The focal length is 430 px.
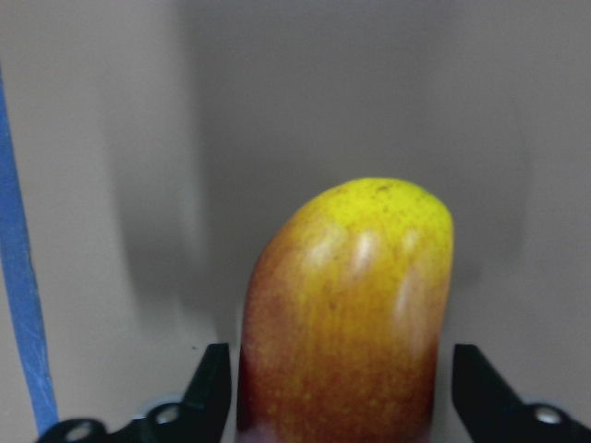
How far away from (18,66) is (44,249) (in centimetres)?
6.3

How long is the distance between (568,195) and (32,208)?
194 millimetres

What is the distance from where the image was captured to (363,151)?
0.496 feet

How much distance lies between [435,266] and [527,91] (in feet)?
0.246

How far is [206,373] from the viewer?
120 millimetres

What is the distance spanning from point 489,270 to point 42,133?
0.168m

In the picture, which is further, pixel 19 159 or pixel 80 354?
pixel 80 354

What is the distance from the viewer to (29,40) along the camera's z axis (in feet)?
0.458

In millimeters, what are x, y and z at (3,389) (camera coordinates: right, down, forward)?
(-120, 68, 171)

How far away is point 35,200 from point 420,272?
0.133 metres

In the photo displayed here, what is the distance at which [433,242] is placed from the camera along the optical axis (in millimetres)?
121

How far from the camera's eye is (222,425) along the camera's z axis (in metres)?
0.124

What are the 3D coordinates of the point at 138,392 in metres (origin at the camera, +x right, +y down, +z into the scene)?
(-0.066, 0.070, 0.174)

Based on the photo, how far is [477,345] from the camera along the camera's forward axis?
17.3 cm

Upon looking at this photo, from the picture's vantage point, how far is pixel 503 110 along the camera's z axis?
14.9cm

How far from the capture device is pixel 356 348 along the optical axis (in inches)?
4.45

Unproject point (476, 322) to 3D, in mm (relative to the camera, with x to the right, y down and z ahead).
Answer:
(69, 41, 171)

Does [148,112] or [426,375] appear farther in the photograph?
[148,112]

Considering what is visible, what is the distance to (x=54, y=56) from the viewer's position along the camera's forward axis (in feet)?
0.462

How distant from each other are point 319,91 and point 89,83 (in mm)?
77

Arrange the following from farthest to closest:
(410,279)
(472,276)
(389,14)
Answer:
1. (472,276)
2. (389,14)
3. (410,279)

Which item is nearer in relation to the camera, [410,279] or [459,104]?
[410,279]

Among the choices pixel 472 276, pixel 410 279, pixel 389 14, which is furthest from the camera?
pixel 472 276
